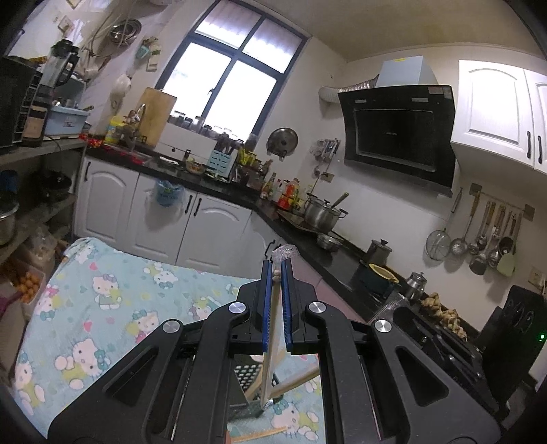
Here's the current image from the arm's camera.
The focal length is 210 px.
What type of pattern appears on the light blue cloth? White cartoon animals and flowers
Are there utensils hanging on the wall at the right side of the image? Yes, several are hanging there.
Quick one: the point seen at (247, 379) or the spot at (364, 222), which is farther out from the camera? spot at (364, 222)
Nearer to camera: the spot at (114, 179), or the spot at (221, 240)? spot at (114, 179)
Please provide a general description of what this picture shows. The picture shows a tilted view of a kitchen with white cabinets, a dark countertop, a window, hanging utensils and a table covered by a light blue patterned cloth, with a black gripper in the foreground.
